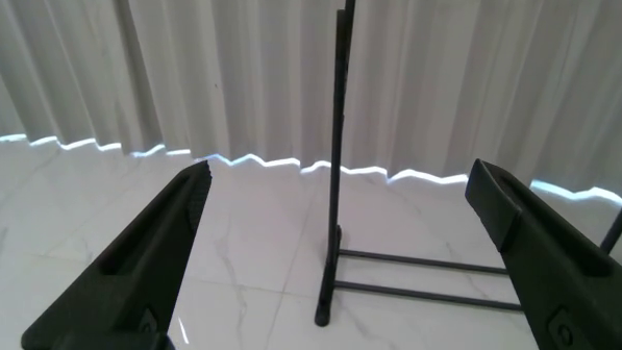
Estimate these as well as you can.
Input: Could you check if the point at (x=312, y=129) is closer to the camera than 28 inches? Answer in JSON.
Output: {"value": false}
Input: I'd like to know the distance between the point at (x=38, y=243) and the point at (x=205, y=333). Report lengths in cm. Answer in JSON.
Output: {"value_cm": 72.2}
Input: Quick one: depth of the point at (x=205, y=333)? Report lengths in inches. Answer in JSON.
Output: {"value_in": 33.4}
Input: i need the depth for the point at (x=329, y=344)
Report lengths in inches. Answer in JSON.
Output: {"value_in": 32.8}
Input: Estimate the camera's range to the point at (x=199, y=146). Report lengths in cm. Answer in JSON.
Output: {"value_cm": 161.5}
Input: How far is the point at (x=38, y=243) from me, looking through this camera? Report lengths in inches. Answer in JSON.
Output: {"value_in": 44.0}
